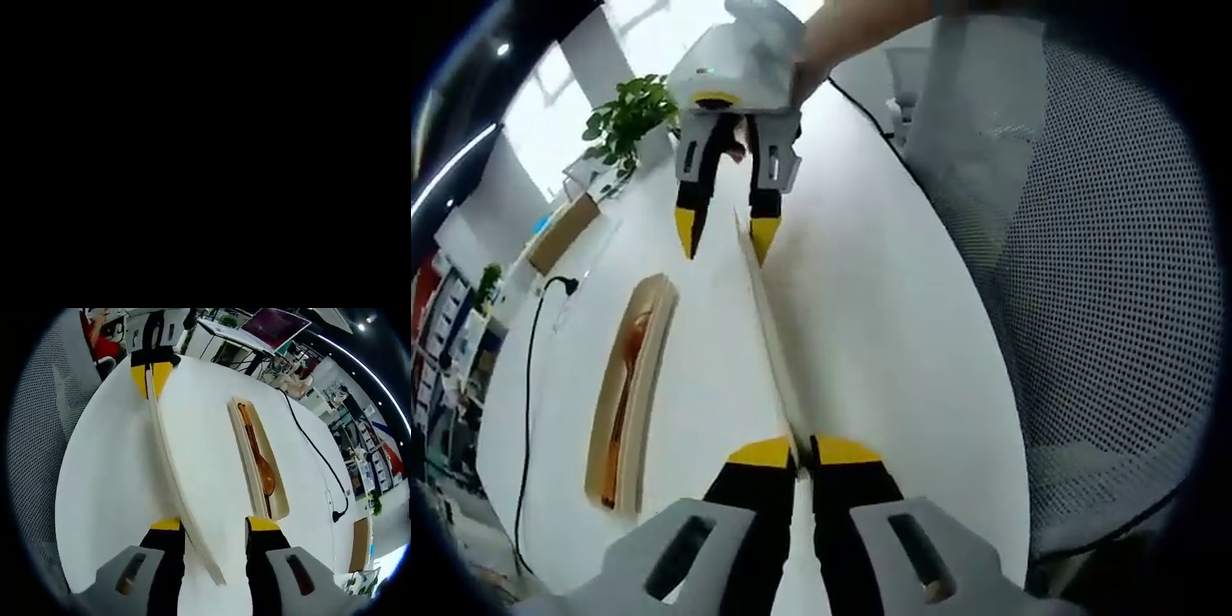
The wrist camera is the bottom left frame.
The straight-line distance between the open case at (247, 446) and the point at (219, 357) is 96.8 inches.
The wooden spoon at (262, 465) has a depth from the camera of 7.9 inches.
Comparing the round white table at (109, 475) with the open case at (247, 446), the nearer to the camera is the round white table.
The point at (260, 349) lies at roughly 13.6 inches from the camera.
